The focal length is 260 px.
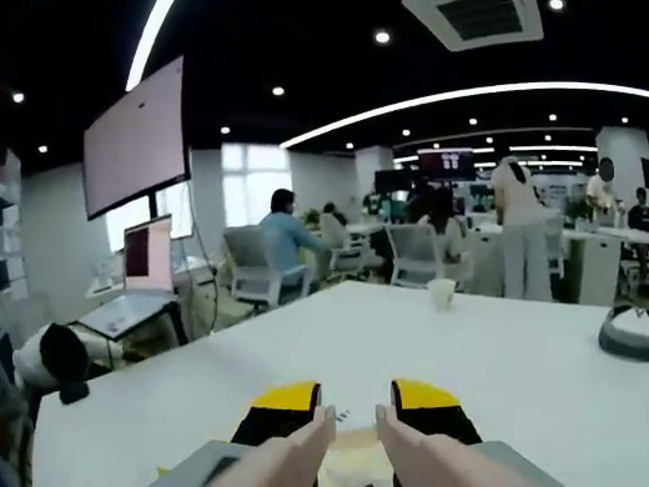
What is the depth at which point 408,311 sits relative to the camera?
68.6 cm

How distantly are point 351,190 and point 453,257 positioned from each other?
16.412 ft

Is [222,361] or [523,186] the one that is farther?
[523,186]

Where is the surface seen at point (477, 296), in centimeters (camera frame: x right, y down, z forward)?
(46.2, 15.9, 69.6)

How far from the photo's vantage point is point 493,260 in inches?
80.87

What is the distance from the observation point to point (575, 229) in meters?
1.76

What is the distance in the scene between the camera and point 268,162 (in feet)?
18.03

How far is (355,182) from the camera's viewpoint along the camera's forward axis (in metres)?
6.58

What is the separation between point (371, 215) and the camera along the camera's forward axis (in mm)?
4570

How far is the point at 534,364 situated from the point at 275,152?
19.361 feet

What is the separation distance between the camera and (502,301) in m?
0.63

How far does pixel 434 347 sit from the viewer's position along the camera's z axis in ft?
1.57

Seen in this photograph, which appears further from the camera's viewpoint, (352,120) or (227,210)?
(227,210)

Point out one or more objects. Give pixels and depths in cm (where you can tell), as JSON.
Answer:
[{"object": "paper cup", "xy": [442, 294], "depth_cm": 63.5}, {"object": "dark headset", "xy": [633, 331]}, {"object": "pale container", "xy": [350, 450], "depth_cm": 25.0}]

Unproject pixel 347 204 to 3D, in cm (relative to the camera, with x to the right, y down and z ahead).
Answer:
(55.7, -96.8, 643.7)

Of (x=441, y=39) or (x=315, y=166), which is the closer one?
(x=441, y=39)

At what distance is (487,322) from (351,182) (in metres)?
6.25

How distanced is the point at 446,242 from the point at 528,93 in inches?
138.46
